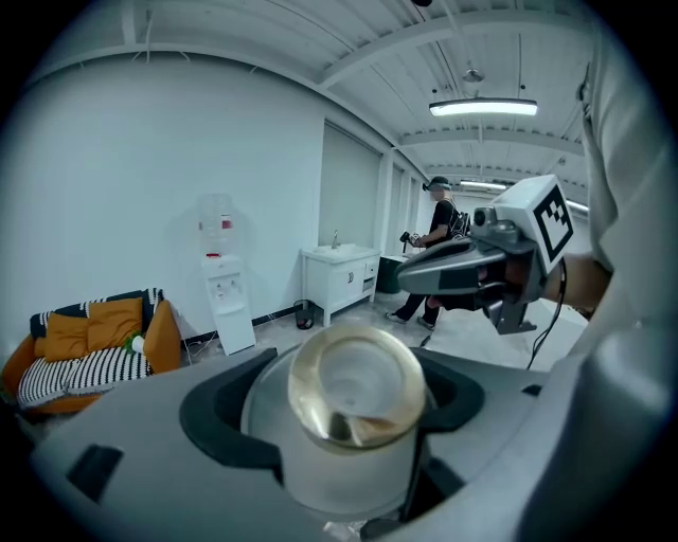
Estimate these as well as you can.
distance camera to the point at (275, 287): 1.8 meters
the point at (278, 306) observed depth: 1.9 meters
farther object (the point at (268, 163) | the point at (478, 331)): the point at (478, 331)
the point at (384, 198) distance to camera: 3.0 meters
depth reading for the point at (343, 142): 2.1 meters
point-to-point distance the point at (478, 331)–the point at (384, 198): 2.9 meters
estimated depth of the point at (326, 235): 2.3 meters
